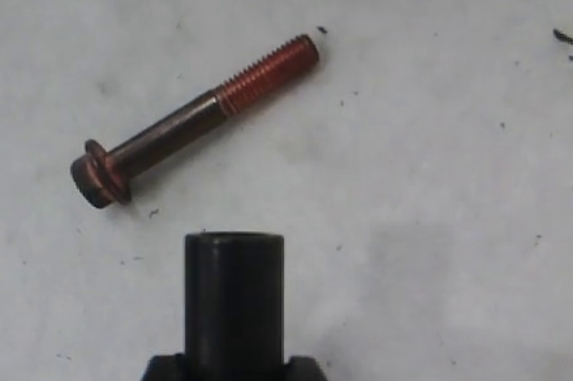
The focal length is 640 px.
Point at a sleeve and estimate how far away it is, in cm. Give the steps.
Position in the image: (236, 294)
Endpoints: (185, 334), (283, 334)
Span in pixels = 283 - 185 = 98 px
Physical span ~ 1.8 cm
Depth = focal length * physical span / span in pixels = 640 * 1.8 / 98 = 11.8 cm
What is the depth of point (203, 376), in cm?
11.3
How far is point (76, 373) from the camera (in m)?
0.183
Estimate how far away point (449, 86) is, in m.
0.167
